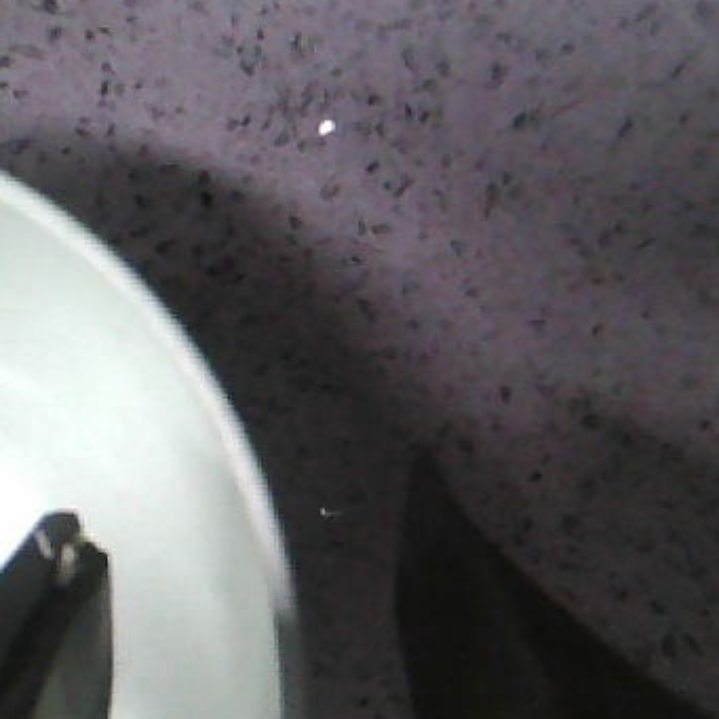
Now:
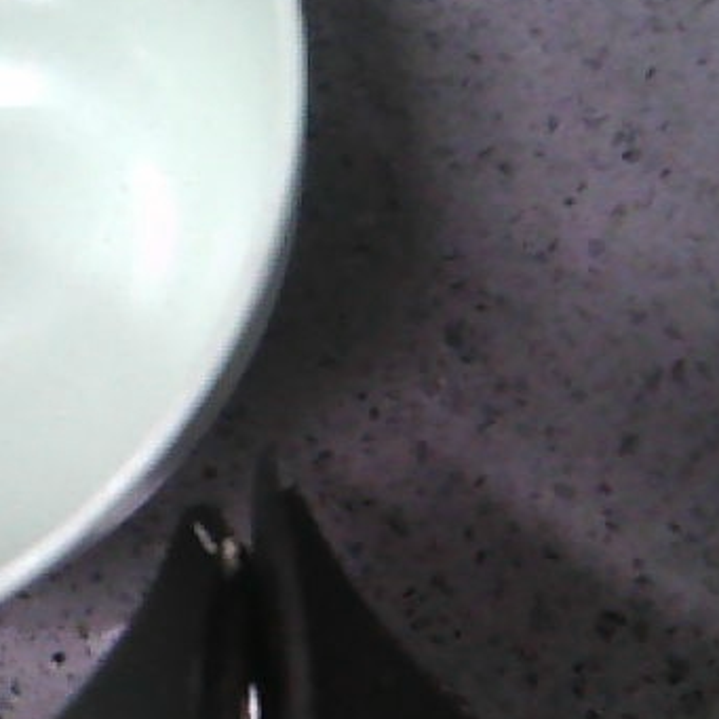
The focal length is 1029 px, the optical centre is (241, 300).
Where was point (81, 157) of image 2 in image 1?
[19, 490]
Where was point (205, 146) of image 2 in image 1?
[158, 491]
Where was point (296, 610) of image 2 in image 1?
on the gripper
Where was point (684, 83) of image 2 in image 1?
[633, 347]
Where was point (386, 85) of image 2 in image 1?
[330, 371]
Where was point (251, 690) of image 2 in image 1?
on the gripper
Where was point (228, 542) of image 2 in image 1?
on the gripper
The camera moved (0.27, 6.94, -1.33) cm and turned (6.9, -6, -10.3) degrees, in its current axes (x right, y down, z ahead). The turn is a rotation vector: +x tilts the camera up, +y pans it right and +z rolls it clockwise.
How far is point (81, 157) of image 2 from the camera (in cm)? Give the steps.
Same point in image 1: (19, 490)
Lens distortion: small
Without the rotation = (19, 490) rotated by (-6.9, 6, 10.3) degrees = (83, 582)
Shift in y = 582 - 157 = 425 px
Pixels from centre = 582 - 300 = 282 px
Depth = (focal length × move down - pixels from centre × move ahead) / shift = (1029 × 6.94 - 282 × (-1.33)) / 425 = (7141.26 - (-375.06)) / 425 = 7516.32 / 425 = 17.7 cm
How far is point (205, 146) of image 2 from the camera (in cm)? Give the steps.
Same point in image 1: (158, 491)
Lens distortion: small
Without the rotation = (158, 491) rotated by (-6.9, 6, 10.3) degrees = (220, 612)
Shift in y = 612 - 146 = 466 px
Pixels from centre = 612 - 300 = 312 px
Depth = (focal length × move down - pixels from centre × move ahead) / shift = (1029 × 6.94 - 312 × (-1.33)) / 466 = (7141.26 - (-414.96)) / 466 = 7556.22 / 466 = 16.2 cm
